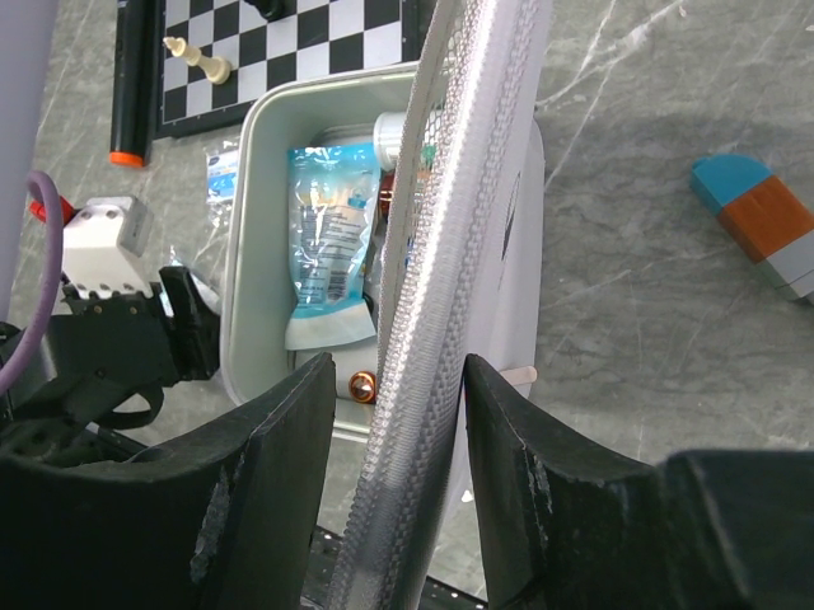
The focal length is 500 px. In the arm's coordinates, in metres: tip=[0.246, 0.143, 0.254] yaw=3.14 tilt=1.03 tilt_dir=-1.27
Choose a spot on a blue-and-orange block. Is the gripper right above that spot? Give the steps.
Blue-and-orange block: pixel (739, 189)
Where the gripper would land: (560, 352)
Gap right in the picture ≈ 0.114 m
Gap up in the picture ≈ 0.098 m
Picture right, in the arm's axes = (cos(yaw), sin(yaw)) = (cos(3.14), sin(3.14)) = (-1.000, 0.002)
Picture up, in the arm's axes = (-sin(yaw), cos(yaw)) = (-0.002, -1.000)
Move = gap right * picture right + gap up * picture up = 0.114 * (-1.000, 0.002) + 0.098 * (-0.002, -1.000) = (-0.114, -0.098) m
Goal = tip + move = (0.246, 0.143) + (-0.114, -0.098) = (0.132, 0.045) m
Length of the move = sqrt((-0.114)^2 + (-0.098)^2) = 0.150 m
Lined up (within 0.02 m)? 0.150 >= 0.02, so no
